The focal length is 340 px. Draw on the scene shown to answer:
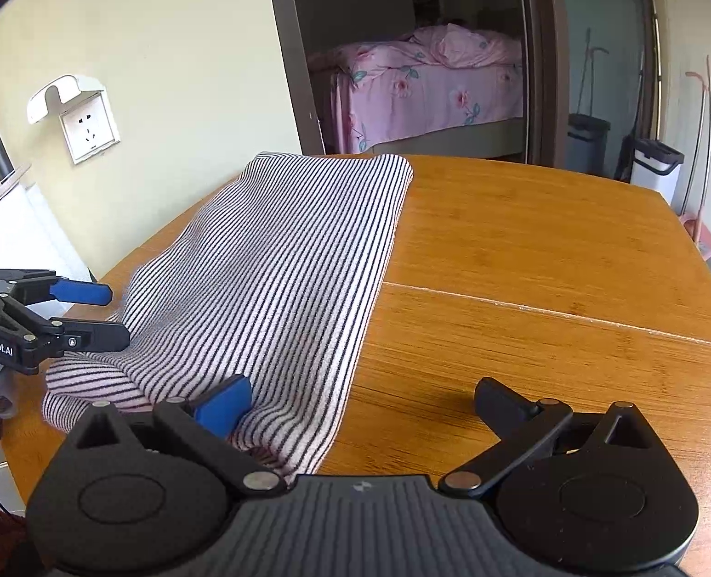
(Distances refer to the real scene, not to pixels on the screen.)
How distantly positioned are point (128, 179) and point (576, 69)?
5.795 feet

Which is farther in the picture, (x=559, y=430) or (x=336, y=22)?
(x=336, y=22)

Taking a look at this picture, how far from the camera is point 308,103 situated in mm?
628

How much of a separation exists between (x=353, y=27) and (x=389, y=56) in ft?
6.435

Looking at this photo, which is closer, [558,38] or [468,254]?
[468,254]

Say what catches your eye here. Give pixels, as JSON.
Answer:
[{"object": "wall socket", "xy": [88, 128]}]

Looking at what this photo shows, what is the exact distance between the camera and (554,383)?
0.463 feet

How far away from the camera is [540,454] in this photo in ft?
0.207

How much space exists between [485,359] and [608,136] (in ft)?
5.473

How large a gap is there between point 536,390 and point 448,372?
45mm

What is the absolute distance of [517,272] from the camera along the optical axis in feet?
0.696

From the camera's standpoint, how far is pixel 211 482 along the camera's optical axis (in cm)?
5.2

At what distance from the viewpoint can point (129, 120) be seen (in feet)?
1.410

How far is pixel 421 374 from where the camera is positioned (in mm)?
163

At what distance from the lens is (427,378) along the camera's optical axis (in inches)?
6.30

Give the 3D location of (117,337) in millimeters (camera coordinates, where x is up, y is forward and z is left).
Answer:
(-28, 169, 144)

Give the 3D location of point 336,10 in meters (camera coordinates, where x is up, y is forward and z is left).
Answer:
(2.479, 2.287, 0.185)

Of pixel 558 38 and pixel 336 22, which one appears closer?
pixel 558 38
